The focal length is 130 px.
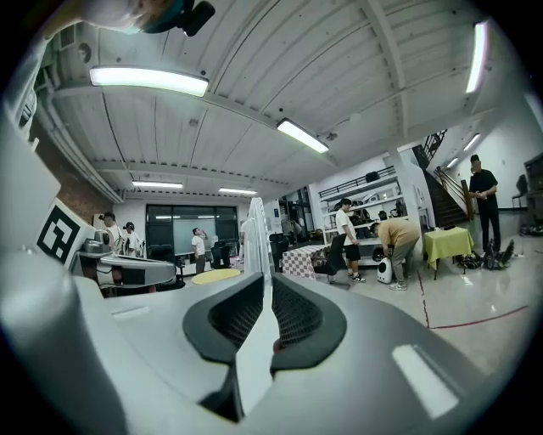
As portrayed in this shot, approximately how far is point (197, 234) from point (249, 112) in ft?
11.798

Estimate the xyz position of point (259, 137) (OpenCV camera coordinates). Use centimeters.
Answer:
(-22.8, -145.7, 223.7)

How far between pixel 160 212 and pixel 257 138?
14.753 ft

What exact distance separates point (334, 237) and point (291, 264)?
0.929 metres

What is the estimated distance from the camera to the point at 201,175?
2.924 metres

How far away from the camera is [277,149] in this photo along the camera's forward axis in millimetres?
2715

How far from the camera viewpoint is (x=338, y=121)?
6.286 feet

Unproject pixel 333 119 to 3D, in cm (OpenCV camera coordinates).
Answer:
(113.4, -170.7, 188.6)

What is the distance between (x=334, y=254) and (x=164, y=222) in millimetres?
5447

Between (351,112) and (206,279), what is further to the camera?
(351,112)

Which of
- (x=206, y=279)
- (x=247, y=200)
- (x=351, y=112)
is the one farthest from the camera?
(x=247, y=200)

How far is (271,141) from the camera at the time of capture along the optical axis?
2.409 metres

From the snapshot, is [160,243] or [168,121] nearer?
[168,121]

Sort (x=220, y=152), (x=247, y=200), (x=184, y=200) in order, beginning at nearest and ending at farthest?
1. (x=220, y=152)
2. (x=184, y=200)
3. (x=247, y=200)

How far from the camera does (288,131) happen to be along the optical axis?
5.553 feet

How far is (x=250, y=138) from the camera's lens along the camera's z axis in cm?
225.7

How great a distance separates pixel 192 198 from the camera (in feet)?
14.644

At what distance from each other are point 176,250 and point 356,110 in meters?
6.356

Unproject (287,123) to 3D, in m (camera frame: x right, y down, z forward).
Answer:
(0.218, -1.227, 1.539)

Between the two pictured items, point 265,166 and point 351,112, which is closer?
point 351,112

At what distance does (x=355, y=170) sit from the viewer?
21.686ft

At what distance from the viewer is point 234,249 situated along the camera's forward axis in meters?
5.209

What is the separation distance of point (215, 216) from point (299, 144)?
429.7 centimetres
